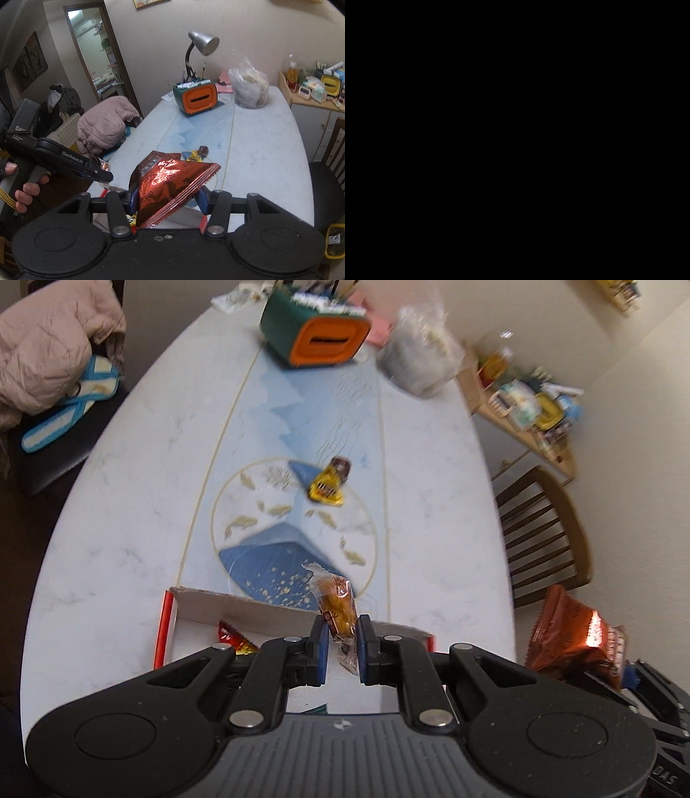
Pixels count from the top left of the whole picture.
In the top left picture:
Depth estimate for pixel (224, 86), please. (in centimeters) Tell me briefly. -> The camera sees pixel (224, 86) at a depth of 97 centimeters.
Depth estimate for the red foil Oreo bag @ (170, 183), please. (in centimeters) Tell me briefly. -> The camera sees the red foil Oreo bag @ (170, 183) at a depth of 11 centimeters.
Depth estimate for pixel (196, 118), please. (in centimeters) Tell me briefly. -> The camera sees pixel (196, 118) at a depth of 77 centimeters.
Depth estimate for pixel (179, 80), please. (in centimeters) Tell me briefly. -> The camera sees pixel (179, 80) at a depth of 122 centimeters.
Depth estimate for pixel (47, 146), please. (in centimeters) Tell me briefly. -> The camera sees pixel (47, 146) at a depth of 16 centimeters.
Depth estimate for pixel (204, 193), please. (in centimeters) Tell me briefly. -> The camera sees pixel (204, 193) at a depth of 10 centimeters.
